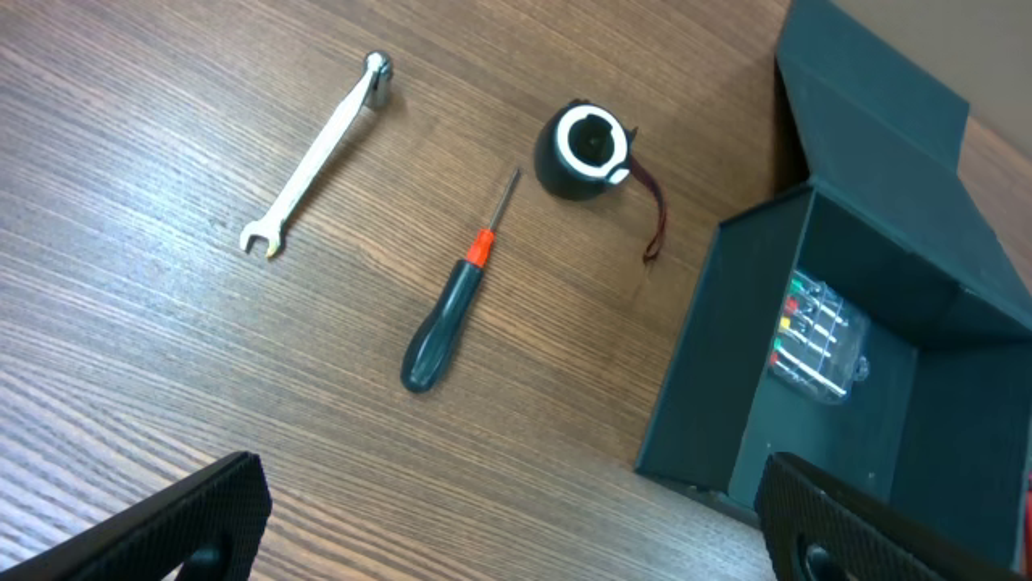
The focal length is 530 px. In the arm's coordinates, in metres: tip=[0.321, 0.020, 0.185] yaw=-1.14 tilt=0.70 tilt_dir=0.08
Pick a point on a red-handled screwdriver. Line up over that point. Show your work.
Red-handled screwdriver: pixel (428, 355)
Where the gripper would land: (409, 420)
Offset right in the image ≈ 0.007 m
Offset up in the image ≈ 0.034 m
Image right, in the arm's axes = (cos(yaw), sin(yaw)) = (cos(-1.14), sin(-1.14)) = (0.418, -0.909)
Image up, in the arm's axes = (-sin(yaw), cos(yaw)) = (0.909, 0.418)
Move = offset right × image right + offset up × image up = 0.007 × (0.418, -0.909) + 0.034 × (0.909, 0.418) = (0.034, 0.008) m
New position = tip + move = (0.321, 0.020) + (0.034, 0.008) = (0.355, 0.028) m
Distance to move = √(0.034² + 0.008²) = 0.035 m
Already lined up (within 0.02 m)? 0.035 ≥ 0.02, so no
